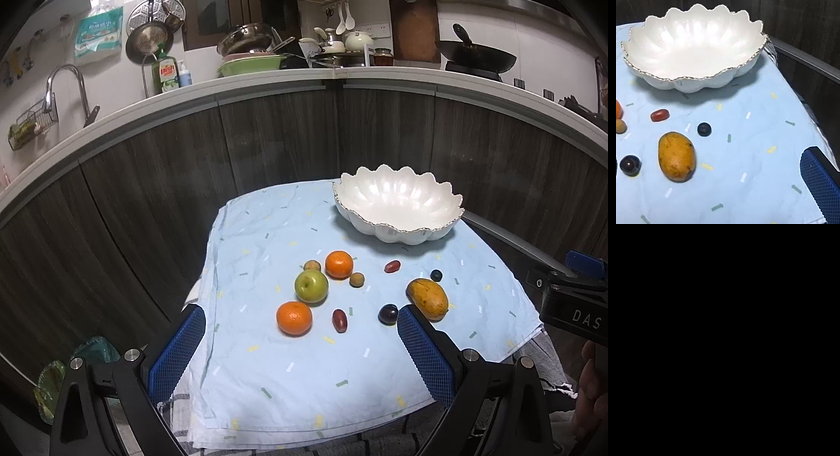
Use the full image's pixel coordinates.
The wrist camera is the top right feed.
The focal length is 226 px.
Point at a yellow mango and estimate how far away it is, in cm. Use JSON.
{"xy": [676, 156], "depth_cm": 26.6}
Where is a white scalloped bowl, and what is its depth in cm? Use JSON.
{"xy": [694, 54], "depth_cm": 49.0}
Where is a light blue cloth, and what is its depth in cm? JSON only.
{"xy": [734, 197], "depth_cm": 24.7}
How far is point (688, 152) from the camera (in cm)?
27.5
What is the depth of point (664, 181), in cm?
27.1
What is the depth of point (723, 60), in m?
0.463
